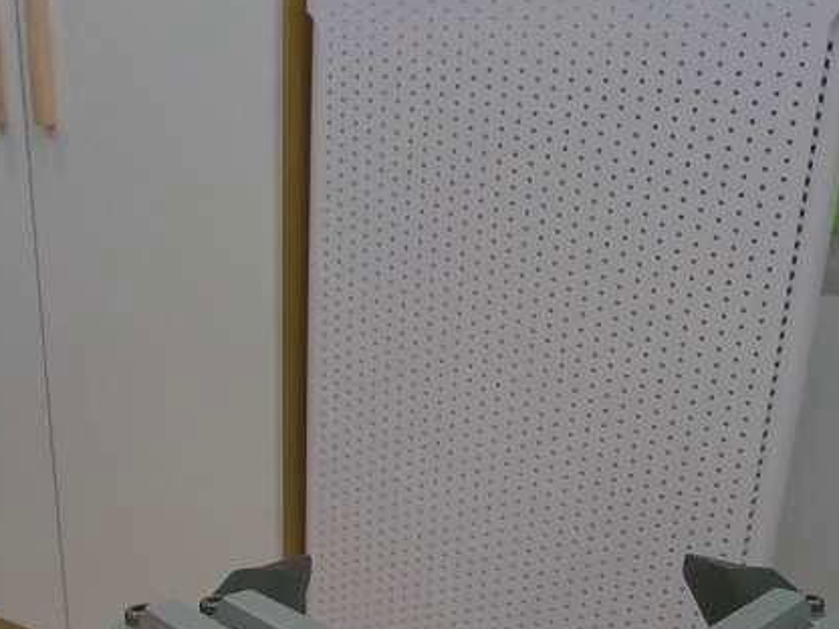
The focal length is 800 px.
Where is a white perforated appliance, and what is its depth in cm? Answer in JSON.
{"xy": [583, 123], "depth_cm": 76.4}
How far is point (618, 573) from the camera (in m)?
0.85
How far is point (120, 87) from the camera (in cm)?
96.3
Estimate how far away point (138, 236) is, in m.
1.00
